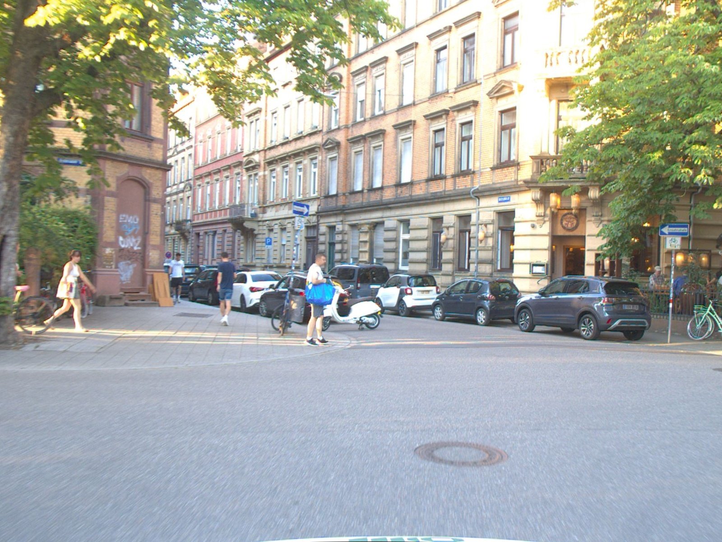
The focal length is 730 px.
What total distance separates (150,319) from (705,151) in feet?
44.7

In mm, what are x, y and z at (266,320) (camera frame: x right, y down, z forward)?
(-2743, 1372, 21291)

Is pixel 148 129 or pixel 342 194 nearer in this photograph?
pixel 148 129

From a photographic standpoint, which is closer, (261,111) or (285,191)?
(285,191)

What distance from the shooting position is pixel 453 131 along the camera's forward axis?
30.8 metres

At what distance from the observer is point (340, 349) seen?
1488 cm

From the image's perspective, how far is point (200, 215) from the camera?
2516 inches

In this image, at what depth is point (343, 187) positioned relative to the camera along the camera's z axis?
39.3 metres

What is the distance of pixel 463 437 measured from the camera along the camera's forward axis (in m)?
6.71

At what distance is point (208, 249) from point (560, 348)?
49608 mm

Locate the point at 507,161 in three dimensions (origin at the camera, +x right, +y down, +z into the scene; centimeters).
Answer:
(563, -402, 2790)

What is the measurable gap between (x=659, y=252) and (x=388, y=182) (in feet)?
45.7

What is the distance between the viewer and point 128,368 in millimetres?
11235

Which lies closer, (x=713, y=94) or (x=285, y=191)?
(x=713, y=94)

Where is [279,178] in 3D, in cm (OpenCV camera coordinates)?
(-538, -582, 4800)

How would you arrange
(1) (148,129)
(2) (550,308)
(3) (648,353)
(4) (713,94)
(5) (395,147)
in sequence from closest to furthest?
(4) (713,94)
(3) (648,353)
(2) (550,308)
(1) (148,129)
(5) (395,147)

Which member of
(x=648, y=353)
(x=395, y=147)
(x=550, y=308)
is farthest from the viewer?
(x=395, y=147)

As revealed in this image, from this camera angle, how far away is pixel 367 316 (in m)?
19.6

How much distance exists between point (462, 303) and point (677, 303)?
6573mm

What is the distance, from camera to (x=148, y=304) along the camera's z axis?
2379 centimetres

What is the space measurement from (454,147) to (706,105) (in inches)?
656

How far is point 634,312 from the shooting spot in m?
18.5

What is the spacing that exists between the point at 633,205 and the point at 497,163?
9109 mm
